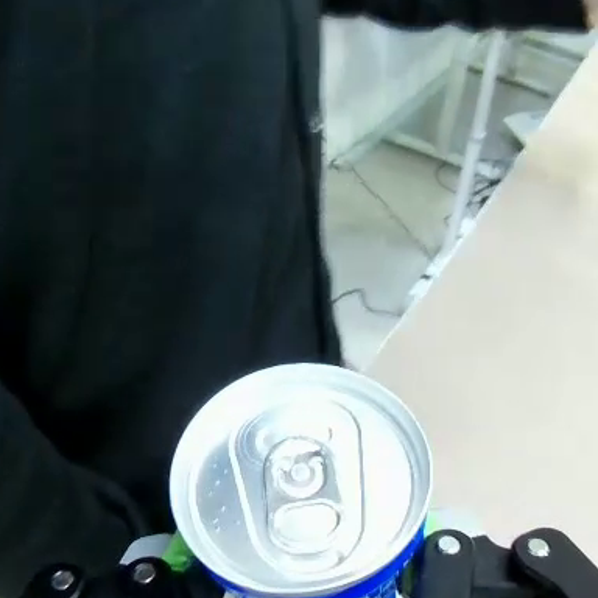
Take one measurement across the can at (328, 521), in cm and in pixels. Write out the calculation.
Real span ≈ 5.0 cm
Opposite edges: (170, 479), (418, 545)
Span in pixels = sqrt((418 - 170)^2 + (545 - 479)^2) = 257 px
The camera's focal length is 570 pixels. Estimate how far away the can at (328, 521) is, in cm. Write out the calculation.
Distance from the camera = focal length * real span / span in pixels = 570 * 5.0 / 257 = 11.1 cm
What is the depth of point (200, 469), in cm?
11.0
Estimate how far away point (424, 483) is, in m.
0.105
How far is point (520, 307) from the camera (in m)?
0.336
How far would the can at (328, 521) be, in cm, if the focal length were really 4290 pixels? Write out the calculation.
Distance from the camera = focal length * real span / span in pixels = 4290 * 5.0 / 257 = 83.5 cm
